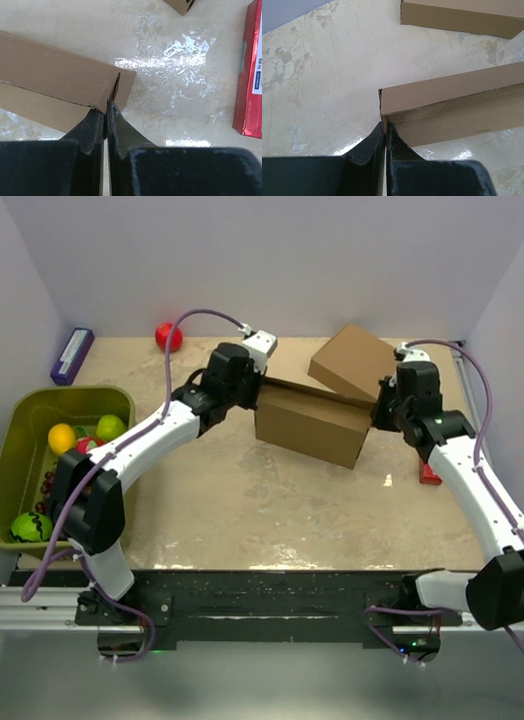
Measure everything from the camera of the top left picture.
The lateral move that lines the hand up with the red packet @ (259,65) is 19.7 centimeters to the right.
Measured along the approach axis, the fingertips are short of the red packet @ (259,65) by 10.8 centimeters.
